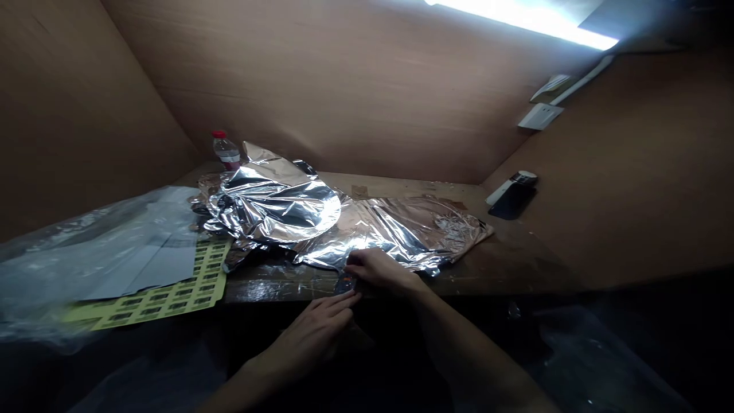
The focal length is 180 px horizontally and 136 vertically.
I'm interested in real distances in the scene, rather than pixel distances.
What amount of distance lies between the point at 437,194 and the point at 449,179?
0.151m

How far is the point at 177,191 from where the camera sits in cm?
47.6

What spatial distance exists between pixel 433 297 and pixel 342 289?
0.176 m

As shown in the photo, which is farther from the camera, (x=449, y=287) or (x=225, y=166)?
(x=225, y=166)

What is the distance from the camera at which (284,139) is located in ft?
1.991

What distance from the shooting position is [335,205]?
486 mm

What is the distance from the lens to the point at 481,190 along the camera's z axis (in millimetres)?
822

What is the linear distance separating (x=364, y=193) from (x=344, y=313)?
18.63 inches

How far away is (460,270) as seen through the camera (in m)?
0.456

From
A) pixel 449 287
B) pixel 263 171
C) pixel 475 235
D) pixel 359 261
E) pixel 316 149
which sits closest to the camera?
pixel 359 261

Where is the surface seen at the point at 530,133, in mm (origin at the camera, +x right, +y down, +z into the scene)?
(570, -342, 642)

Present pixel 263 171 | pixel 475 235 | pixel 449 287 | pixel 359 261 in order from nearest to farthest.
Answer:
pixel 359 261 < pixel 449 287 < pixel 263 171 < pixel 475 235

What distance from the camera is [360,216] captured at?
21.44 inches

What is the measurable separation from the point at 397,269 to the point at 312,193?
0.329 m

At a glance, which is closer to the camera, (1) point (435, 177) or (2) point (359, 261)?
(2) point (359, 261)

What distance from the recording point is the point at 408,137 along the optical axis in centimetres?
65.2

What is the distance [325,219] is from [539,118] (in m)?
0.789

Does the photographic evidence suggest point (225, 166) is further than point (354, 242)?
Yes

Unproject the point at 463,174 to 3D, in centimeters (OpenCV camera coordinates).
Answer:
(40.9, -18.3, 80.0)

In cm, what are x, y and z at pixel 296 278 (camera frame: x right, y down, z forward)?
(-15.6, 20.2, 37.5)

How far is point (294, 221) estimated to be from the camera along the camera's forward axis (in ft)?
1.416

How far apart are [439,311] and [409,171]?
643mm

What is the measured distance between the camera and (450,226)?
572 millimetres
